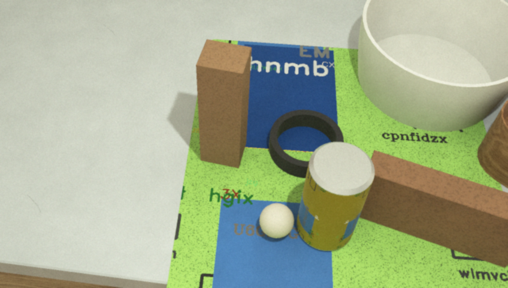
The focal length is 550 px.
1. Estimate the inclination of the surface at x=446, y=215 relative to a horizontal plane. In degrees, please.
90 deg
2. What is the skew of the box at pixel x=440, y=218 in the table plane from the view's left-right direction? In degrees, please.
21 deg
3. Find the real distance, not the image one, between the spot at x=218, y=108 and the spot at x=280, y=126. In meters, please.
0.12 meters
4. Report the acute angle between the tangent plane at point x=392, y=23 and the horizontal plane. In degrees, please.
80 deg
